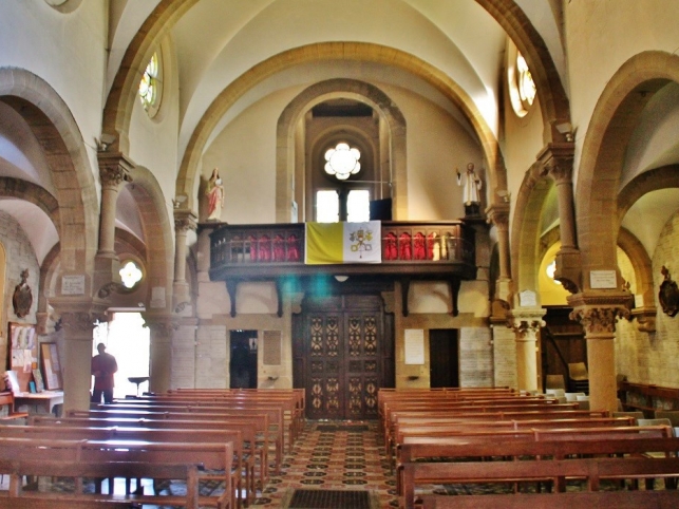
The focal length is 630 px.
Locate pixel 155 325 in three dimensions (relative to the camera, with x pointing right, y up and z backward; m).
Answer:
(-4.50, -1.75, -15.30)

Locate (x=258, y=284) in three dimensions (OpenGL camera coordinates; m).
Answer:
(-2.41, -0.89, -18.58)

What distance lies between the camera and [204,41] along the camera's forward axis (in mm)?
15890

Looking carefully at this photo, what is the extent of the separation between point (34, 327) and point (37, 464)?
1500 cm

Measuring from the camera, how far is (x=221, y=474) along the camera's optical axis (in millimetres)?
7282

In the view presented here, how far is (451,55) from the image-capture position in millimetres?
16795

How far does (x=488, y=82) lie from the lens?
16.3 meters

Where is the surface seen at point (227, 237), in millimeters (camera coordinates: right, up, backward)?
(-3133, 488, -17504)

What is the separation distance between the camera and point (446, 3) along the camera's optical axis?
15.3m

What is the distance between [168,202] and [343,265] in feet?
15.9

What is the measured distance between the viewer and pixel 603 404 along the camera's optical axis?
10769 mm

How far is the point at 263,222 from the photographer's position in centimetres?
1905

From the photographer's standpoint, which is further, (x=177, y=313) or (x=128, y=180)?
(x=177, y=313)

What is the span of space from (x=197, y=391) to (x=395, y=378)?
6.54m

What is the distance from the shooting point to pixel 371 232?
16.7 metres

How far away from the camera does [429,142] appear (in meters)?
19.3

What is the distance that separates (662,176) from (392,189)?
304 inches

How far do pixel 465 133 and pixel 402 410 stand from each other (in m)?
11.6

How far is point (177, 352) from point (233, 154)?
246 inches

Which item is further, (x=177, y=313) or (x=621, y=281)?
(x=177, y=313)

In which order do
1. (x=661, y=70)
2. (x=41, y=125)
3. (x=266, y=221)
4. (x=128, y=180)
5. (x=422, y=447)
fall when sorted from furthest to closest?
(x=266, y=221) > (x=128, y=180) > (x=41, y=125) > (x=661, y=70) > (x=422, y=447)

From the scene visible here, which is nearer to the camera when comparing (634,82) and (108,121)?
(634,82)

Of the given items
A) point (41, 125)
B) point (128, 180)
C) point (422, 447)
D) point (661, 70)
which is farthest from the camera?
point (128, 180)
